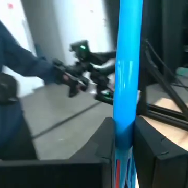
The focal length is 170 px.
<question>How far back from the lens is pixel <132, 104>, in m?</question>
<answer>Roughly 0.092m.</answer>
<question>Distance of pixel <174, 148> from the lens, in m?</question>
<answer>Roughly 0.062m.</answer>
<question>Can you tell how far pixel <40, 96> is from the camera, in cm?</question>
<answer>Roughly 335.1cm.</answer>
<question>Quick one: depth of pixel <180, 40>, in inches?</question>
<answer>Roughly 119.8in.</answer>
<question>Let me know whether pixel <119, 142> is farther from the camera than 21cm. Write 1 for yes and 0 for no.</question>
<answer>0</answer>
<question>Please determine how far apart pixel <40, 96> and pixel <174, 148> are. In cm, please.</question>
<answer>Roughly 345.3cm.</answer>
